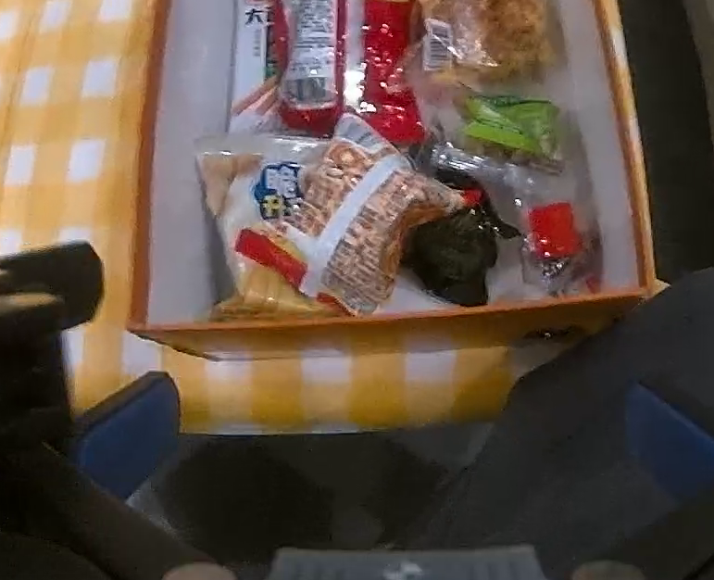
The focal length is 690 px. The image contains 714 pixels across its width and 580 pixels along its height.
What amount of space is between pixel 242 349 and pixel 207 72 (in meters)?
0.16

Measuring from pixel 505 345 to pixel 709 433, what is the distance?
26.1 centimetres

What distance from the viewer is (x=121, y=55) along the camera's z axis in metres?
0.45

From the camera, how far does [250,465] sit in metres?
0.83

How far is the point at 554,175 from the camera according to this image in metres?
0.34

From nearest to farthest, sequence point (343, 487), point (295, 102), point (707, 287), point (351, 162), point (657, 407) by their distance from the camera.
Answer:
point (657, 407)
point (707, 287)
point (351, 162)
point (295, 102)
point (343, 487)

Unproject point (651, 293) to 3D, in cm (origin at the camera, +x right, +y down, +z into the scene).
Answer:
(11.5, 0.3, 25.5)

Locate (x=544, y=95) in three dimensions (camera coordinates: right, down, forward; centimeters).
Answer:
(10.6, -10.8, 37.0)

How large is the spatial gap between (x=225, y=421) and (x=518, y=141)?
0.23 m

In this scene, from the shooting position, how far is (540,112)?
0.35 m

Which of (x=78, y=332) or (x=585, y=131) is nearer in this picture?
(x=585, y=131)

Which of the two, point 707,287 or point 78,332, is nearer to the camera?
point 707,287

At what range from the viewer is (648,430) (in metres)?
0.12

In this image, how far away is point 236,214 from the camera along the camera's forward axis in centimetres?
35.8

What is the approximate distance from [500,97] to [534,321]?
145 millimetres

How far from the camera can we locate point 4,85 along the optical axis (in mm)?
466

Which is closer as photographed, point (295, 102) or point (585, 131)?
point (585, 131)

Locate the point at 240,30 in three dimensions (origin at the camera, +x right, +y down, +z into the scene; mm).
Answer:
(-78, -167, 426)

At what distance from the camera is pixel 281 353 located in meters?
0.38

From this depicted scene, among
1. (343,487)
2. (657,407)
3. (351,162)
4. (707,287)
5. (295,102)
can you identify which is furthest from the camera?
(343,487)

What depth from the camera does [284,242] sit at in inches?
13.01

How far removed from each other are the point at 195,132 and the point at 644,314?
25.1 cm

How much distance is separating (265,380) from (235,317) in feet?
0.18
